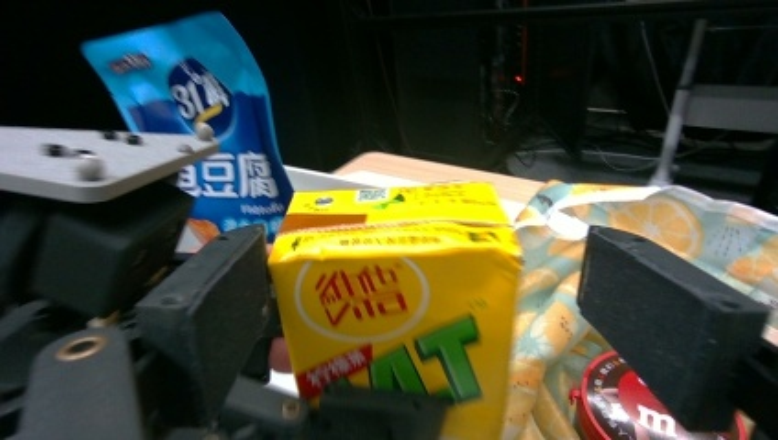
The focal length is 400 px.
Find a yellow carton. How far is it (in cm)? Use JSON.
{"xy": [395, 261], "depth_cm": 8.3}
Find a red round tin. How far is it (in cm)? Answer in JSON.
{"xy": [619, 411], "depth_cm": 18.6}
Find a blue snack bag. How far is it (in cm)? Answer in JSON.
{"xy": [177, 68], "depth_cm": 30.0}
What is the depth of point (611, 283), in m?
0.10
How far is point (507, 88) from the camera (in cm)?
198.0
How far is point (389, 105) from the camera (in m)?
1.59
